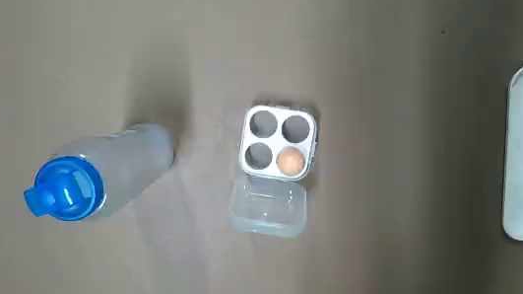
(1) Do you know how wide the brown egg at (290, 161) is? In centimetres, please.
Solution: 3.9 centimetres
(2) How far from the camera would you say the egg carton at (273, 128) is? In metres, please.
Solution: 0.566 metres
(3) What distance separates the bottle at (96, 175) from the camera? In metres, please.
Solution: 0.371 metres
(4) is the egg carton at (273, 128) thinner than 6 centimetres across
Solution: No
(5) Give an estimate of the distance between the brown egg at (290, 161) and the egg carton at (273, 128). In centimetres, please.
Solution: 5.8 centimetres
